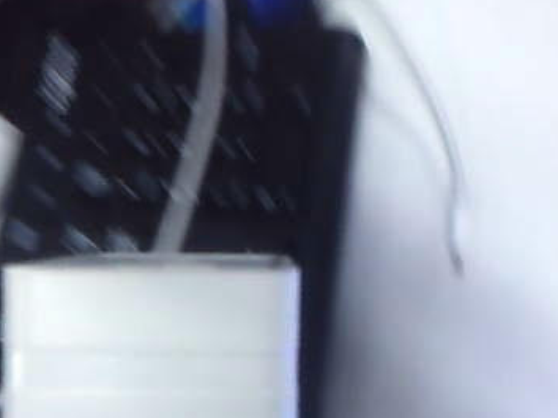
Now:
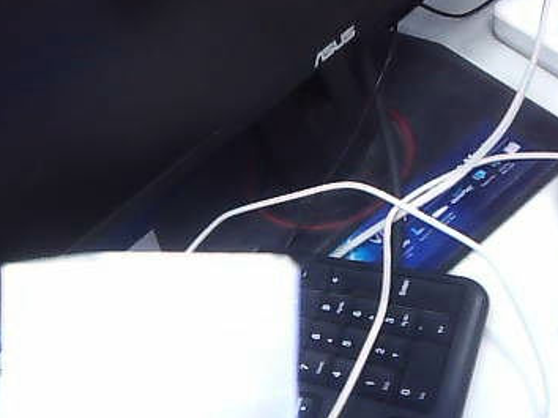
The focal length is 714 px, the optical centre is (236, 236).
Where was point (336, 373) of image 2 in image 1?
[168, 188]
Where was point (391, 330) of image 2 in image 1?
[237, 114]
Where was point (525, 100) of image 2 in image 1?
out of view
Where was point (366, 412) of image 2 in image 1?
[213, 236]
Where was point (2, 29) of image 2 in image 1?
out of view
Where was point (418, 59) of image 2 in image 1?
out of view
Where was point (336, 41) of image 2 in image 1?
out of view
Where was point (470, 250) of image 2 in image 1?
out of view
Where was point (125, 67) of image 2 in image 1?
out of view
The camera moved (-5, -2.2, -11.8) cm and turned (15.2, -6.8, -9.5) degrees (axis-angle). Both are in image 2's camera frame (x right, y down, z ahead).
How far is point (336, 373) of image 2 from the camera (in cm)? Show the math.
Same point in image 1: (168, 188)
Lens distortion: small
With the camera's turn undone = (168, 188) rotated by (-15.2, 6.8, 9.5) degrees = (246, 375)
Disparity in x = 246 - 336 = -90 px
Pixels from centre = 246 - 236 = 10 px
Depth = (focal length * move right - pixels from centre * move ahead) / disparity = (714 * (-5) - 10 * (-11.8)) / (-90) = (-3570 - (-118)) / (-90) = -3452 / (-90) = 38.4 cm
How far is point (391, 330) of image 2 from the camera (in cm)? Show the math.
Same point in image 1: (237, 114)
Lens distortion: small
With the camera's turn undone = (237, 114) rotated by (-15.2, 6.8, 9.5) degrees = (326, 313)
Disparity in x = 326 - 391 = -65 px
Pixels from centre = 326 - 236 = 90 px
Depth = (focal length * move right - pixels from centre * move ahead) / disparity = (714 * (-5) - 90 * (-11.8)) / (-65) = (-3570 - (-1062)) / (-65) = -2508 / (-65) = 38.6 cm
